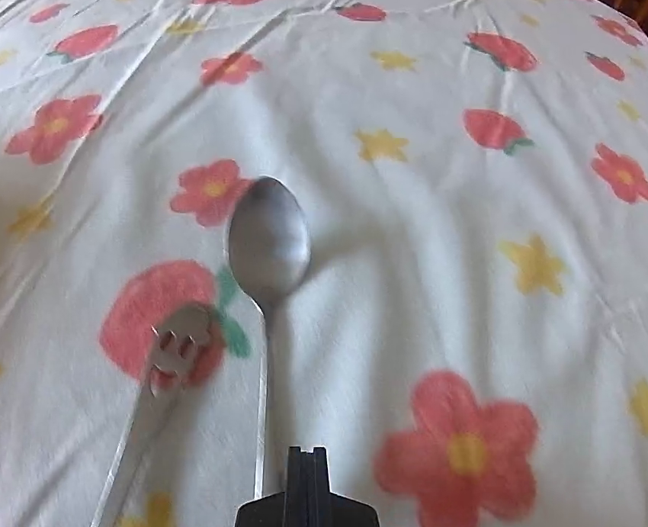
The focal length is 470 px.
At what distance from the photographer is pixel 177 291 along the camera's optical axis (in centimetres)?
16.0

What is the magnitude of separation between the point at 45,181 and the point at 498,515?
0.229 metres

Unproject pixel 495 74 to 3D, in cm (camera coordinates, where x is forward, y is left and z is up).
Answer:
(25.7, -10.3, 11.8)

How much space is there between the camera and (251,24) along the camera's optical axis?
0.894ft

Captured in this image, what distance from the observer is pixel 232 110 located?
21.8 centimetres

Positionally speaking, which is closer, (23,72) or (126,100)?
(126,100)

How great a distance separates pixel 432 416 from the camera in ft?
0.457

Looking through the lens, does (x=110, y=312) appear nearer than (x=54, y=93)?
Yes

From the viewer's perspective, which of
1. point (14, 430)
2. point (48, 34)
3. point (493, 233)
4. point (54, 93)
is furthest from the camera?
point (48, 34)

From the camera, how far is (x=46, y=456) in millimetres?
123

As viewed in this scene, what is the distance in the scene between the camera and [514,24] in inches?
12.21

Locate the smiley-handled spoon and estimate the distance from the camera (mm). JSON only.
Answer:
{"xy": [180, 345], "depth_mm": 148}

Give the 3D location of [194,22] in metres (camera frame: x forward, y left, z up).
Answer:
(0.275, 0.082, 0.164)

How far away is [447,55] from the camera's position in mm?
264

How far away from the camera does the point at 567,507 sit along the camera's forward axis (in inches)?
4.84

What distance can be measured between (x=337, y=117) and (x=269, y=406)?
141mm

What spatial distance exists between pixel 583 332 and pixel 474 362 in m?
0.051

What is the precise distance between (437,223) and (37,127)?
20.9 centimetres
